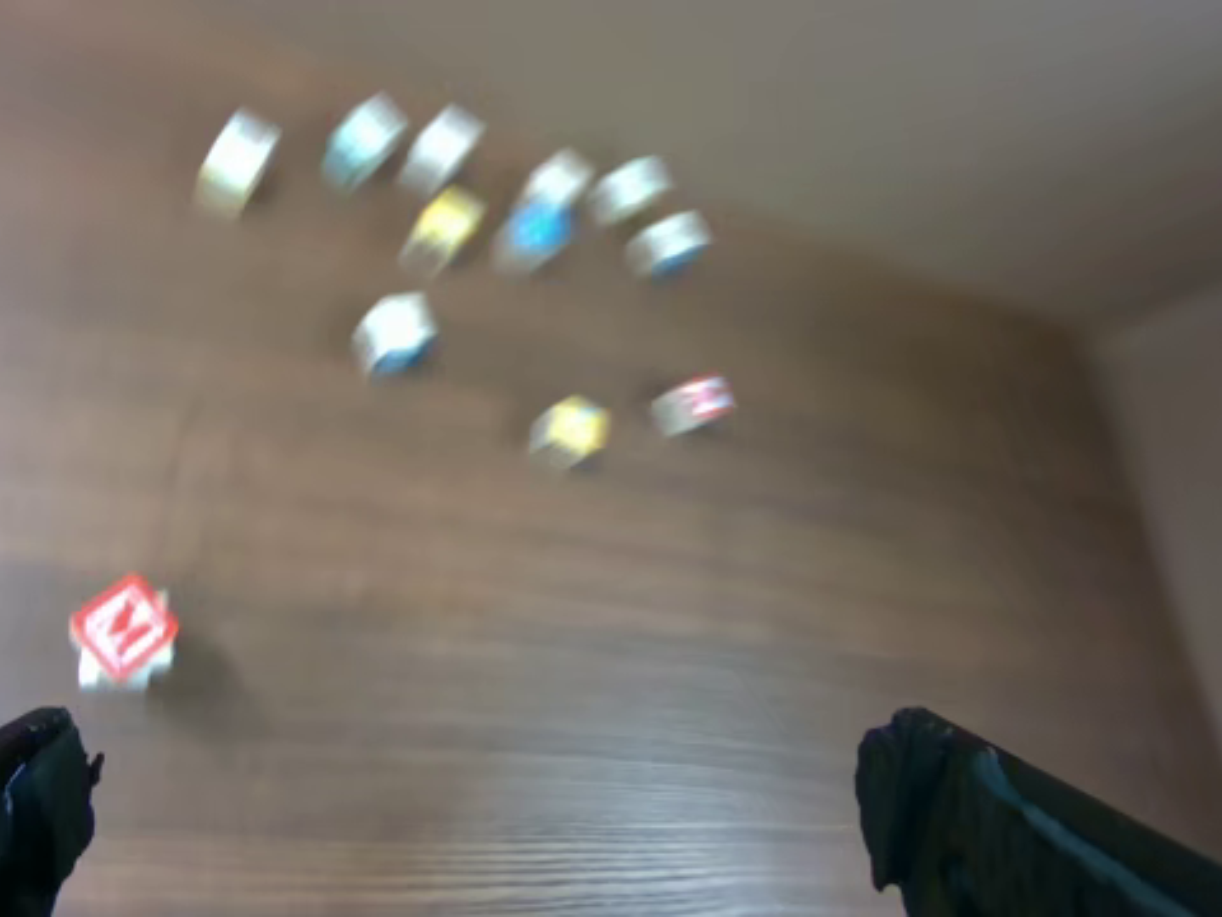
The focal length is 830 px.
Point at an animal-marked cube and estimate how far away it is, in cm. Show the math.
Position in the image: (696, 403)
Endpoints: (658, 422), (727, 388)
Span in the image = sqrt((727 - 658)**2 + (422 - 388)**2) = 77 px
Physical span ~ 5.5 cm
Depth = focal length * physical span / span in the image = 830 * 5.5 / 77 = 59.3 cm
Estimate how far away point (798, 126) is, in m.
0.651
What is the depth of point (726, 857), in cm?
50.9
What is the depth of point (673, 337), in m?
0.656
